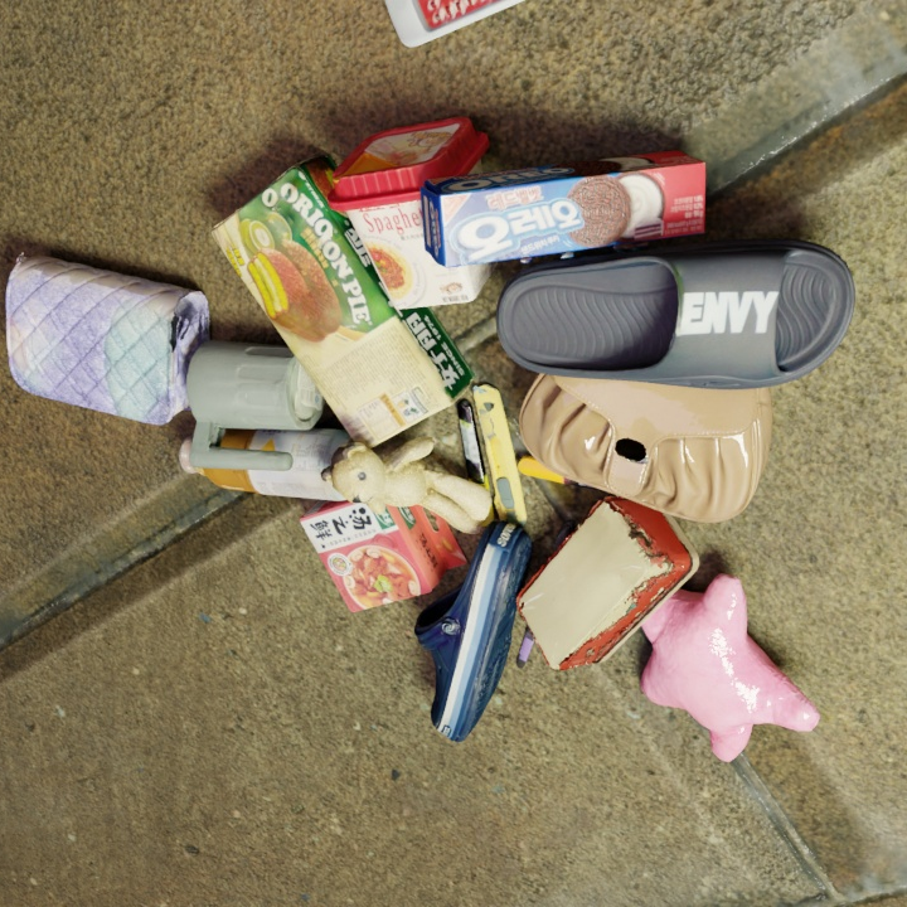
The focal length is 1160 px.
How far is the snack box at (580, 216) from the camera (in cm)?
85.8
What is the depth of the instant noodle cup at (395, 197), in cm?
93.5
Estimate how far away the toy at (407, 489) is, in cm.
104.2
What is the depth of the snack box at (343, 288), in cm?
102.0
